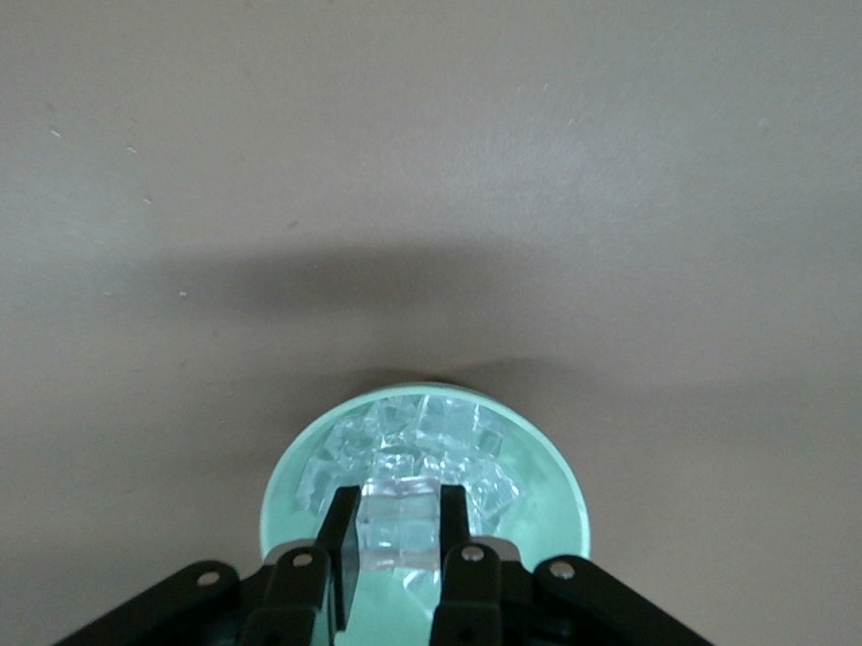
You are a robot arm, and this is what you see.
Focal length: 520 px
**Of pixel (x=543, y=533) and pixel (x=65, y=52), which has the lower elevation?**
pixel (x=65, y=52)

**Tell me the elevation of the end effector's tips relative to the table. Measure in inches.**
3.9

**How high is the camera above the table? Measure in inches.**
9.8

